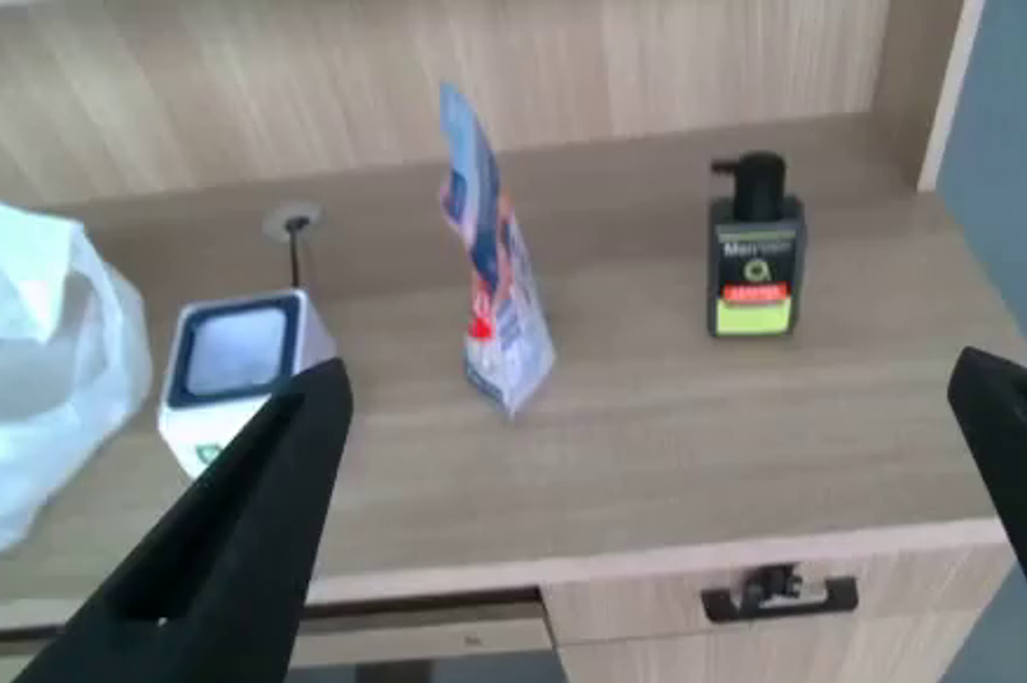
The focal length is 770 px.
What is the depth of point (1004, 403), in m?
0.107
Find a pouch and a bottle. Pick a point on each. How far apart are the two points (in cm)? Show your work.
Pouch: at (499, 270), depth ≈ 46.9 cm
Bottle: at (756, 253), depth ≈ 52.2 cm
Offset in the image plane ≈ 17.1 cm
Depth offset = 52.2 − 46.9 = 5.3 cm
Straight-line distance = √(offset in the image plane² + depth offset²) = √(17.1² + 5.3²) = 17.9 cm
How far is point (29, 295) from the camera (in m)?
0.612
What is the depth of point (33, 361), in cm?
59.3
